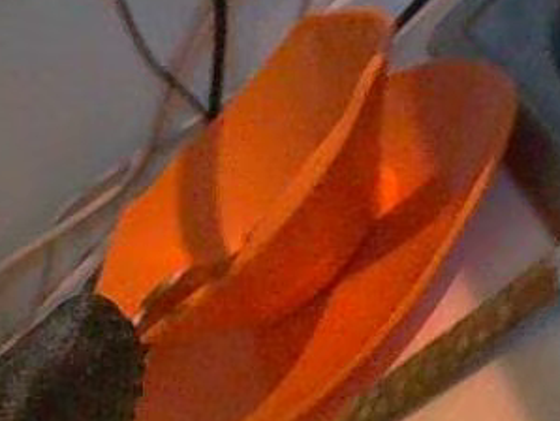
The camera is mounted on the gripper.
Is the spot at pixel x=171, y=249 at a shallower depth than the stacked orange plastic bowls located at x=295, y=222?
Nope.

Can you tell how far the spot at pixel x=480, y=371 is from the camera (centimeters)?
Approximately 21.7cm.

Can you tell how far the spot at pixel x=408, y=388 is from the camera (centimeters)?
Approximately 23.2cm.

